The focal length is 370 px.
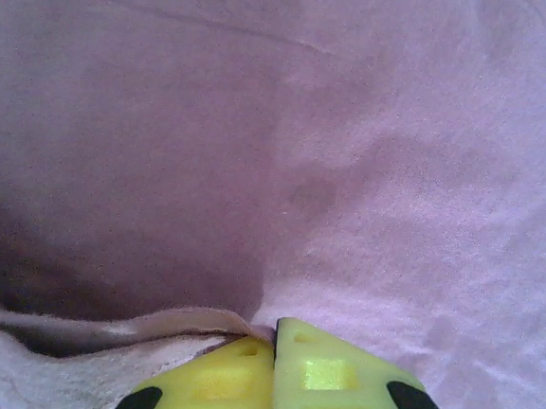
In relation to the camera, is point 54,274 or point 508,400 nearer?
point 54,274

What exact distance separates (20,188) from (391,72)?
0.11 meters

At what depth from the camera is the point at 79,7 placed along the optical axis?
0.299 feet

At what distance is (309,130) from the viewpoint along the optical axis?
0.11m

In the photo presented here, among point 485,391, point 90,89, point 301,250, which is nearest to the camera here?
point 90,89

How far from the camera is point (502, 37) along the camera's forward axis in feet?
0.36

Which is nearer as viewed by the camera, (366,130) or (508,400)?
(366,130)

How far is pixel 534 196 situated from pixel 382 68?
7.2 centimetres

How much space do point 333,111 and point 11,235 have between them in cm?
9.8

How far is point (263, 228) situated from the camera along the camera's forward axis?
0.378 feet

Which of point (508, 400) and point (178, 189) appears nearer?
point (178, 189)

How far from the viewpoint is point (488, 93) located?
0.11 metres

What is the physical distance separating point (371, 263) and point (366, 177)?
30mm

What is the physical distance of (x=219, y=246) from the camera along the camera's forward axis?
4.51 inches

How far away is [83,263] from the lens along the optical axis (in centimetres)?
10.9

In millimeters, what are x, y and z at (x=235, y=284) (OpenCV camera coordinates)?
(-12, 26, 119)

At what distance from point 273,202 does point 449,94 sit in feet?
0.20

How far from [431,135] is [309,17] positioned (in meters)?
0.05

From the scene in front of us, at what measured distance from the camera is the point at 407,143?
11.5cm

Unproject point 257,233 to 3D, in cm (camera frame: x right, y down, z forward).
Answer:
(-0.5, 0.9, 11.5)

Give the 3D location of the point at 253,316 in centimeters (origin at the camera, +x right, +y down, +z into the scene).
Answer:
(-0.6, 3.7, 12.4)

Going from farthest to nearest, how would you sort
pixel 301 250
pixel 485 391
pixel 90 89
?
pixel 485 391, pixel 301 250, pixel 90 89

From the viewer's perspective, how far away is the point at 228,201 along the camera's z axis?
0.364 ft
